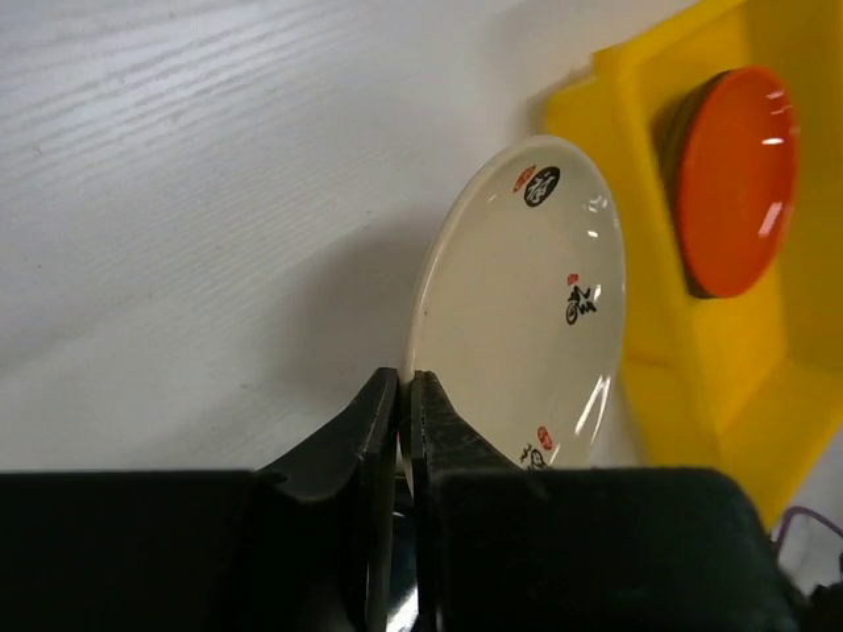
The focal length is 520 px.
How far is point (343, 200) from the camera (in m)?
0.226
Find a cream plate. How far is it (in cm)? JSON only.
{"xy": [516, 328], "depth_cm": 20.1}
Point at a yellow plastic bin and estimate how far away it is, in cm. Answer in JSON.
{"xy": [733, 378], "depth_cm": 44.5}
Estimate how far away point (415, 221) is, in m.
0.247
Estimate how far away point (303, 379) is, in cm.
22.9
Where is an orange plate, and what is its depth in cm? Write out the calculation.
Position in the image: (735, 190)
Endpoints: (724, 297), (749, 65)
Apparent size = √((749 - 724)² + (297 - 65)²) = 233 px
True size ≈ 14.8 cm
Depth = focal length · true size / apparent size = 520 · 14.8 / 233 = 33.0 cm
